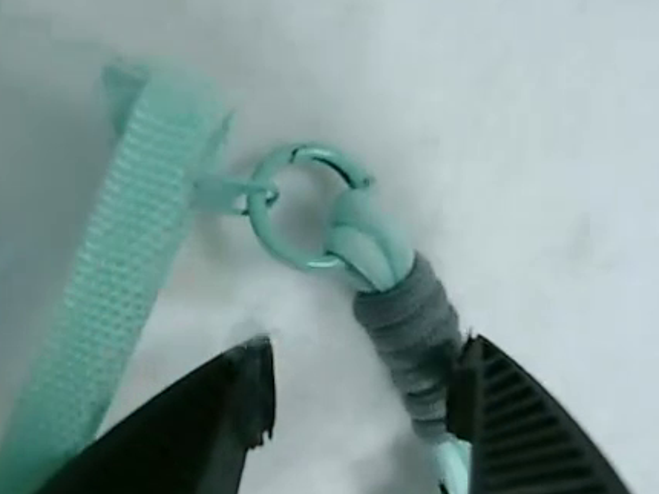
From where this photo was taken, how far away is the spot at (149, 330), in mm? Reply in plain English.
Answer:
The range from the camera to the spot at (149, 330) is 148mm.
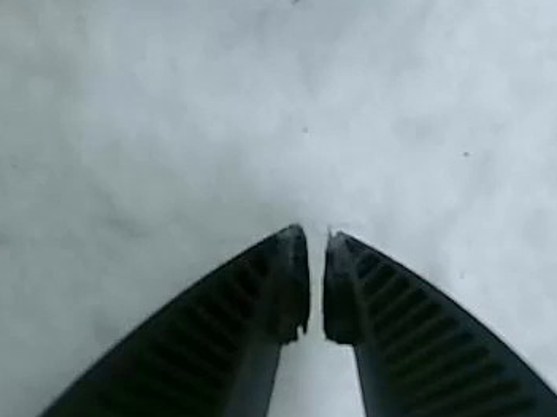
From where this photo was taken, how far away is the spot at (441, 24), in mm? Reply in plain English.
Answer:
The range from the camera to the spot at (441, 24) is 152mm.
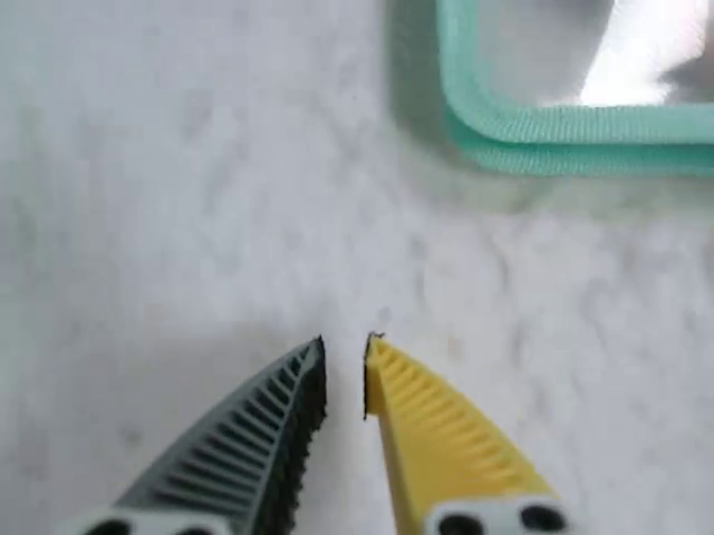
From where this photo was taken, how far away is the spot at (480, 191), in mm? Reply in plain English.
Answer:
The range from the camera to the spot at (480, 191) is 159mm.
